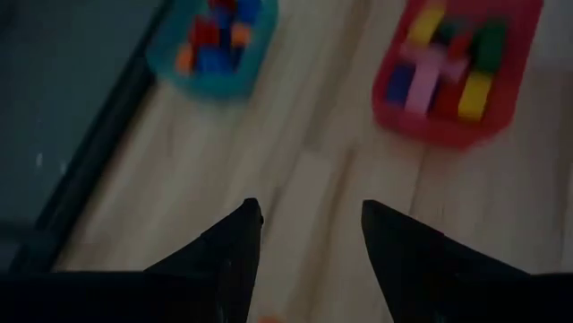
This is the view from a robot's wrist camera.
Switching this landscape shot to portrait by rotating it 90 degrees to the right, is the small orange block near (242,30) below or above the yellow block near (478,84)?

above

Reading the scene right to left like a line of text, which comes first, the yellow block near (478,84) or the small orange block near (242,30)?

the yellow block

